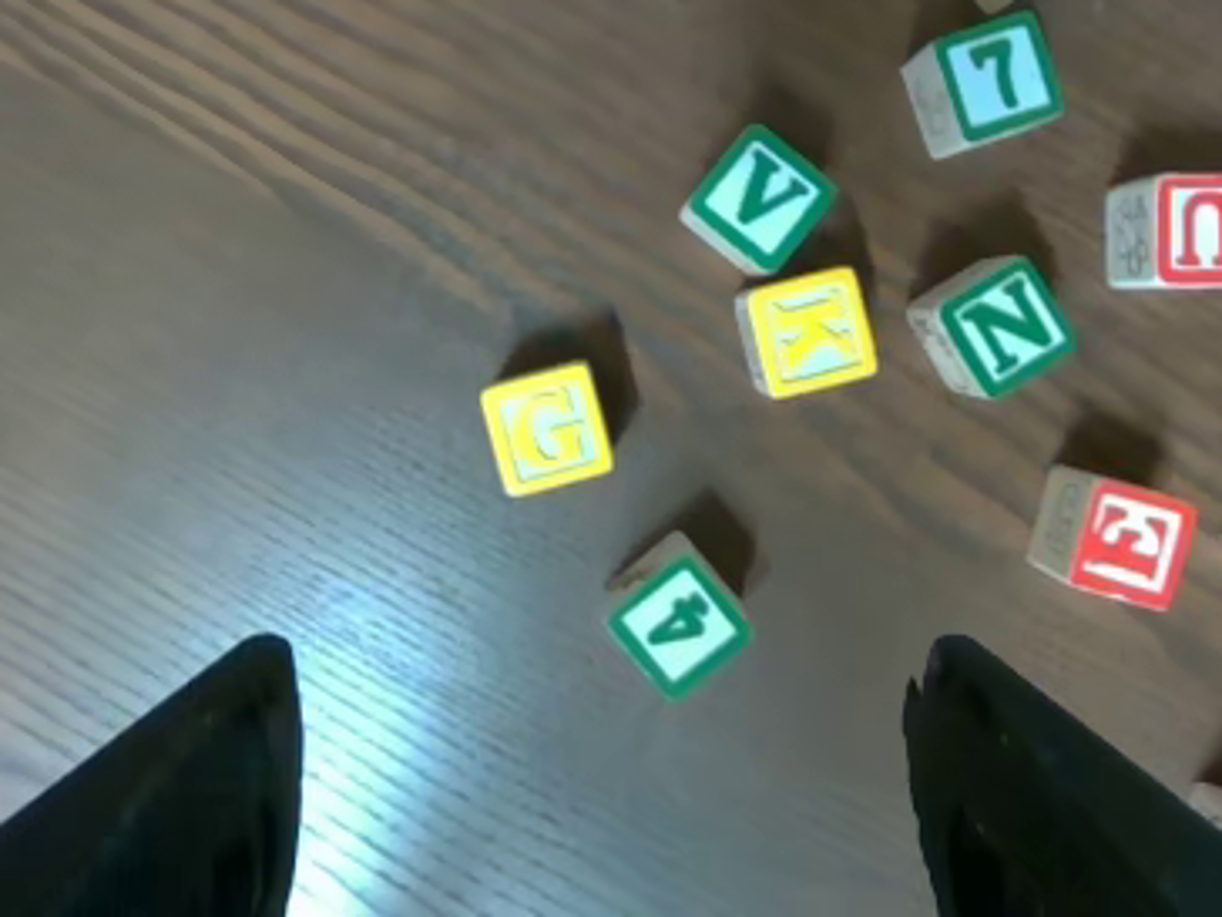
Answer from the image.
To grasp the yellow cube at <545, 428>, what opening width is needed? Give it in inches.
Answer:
Maybe 1.2 inches.
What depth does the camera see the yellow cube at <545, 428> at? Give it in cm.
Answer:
The camera is 29.4 centimeters from the yellow cube at <545, 428>.
